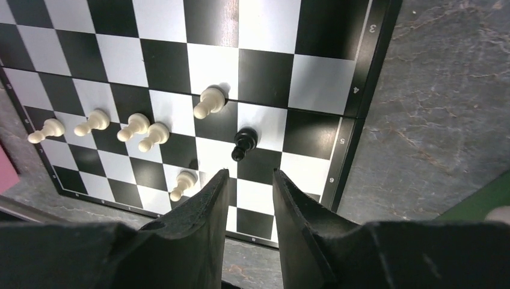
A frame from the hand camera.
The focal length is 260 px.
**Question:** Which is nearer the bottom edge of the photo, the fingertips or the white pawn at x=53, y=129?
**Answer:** the fingertips

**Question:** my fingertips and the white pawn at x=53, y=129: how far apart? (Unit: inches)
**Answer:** 7 inches

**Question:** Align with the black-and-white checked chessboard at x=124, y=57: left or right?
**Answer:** left

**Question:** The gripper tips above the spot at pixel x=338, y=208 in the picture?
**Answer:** yes

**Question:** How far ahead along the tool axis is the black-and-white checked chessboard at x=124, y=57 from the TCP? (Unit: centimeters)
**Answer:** 7 centimeters

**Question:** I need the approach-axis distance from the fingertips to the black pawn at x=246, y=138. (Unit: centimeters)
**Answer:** 3 centimeters

